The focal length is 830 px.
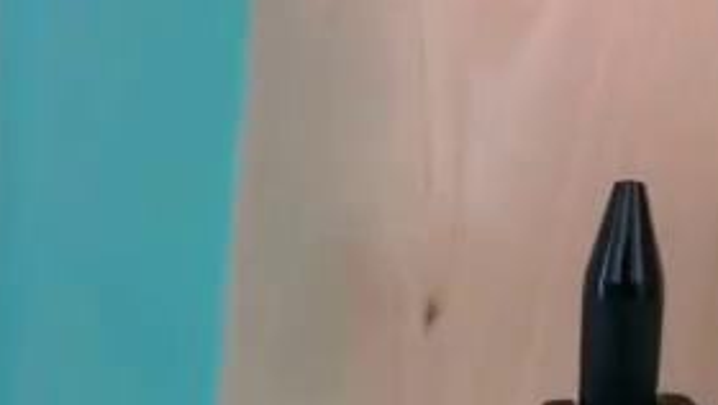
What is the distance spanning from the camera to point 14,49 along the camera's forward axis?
178 millimetres

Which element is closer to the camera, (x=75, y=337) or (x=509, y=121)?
(x=509, y=121)

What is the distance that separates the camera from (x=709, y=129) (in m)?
0.14

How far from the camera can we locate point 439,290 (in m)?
0.15

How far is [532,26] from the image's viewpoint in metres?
0.15

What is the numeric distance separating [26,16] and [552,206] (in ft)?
0.35

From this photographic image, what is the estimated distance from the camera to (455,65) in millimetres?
151

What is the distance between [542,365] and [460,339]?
0.02m

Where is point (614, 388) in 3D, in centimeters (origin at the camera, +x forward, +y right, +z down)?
(9.0, 2.9, 2.1)

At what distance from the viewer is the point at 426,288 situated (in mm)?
154

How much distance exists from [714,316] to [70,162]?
0.13 m

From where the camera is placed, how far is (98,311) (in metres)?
0.17

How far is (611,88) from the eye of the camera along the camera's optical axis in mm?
143

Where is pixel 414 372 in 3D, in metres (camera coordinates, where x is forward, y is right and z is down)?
(0.156, 0.011, 0.032)

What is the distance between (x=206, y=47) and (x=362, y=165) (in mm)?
36

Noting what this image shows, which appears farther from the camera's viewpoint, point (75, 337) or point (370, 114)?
point (75, 337)

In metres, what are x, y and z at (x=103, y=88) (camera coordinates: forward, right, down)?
(0.172, -0.047, -0.021)

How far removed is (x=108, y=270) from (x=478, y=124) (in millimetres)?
78

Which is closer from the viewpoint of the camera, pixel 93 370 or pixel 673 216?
pixel 673 216

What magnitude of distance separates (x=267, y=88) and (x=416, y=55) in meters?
0.03

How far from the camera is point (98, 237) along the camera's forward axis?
0.17m
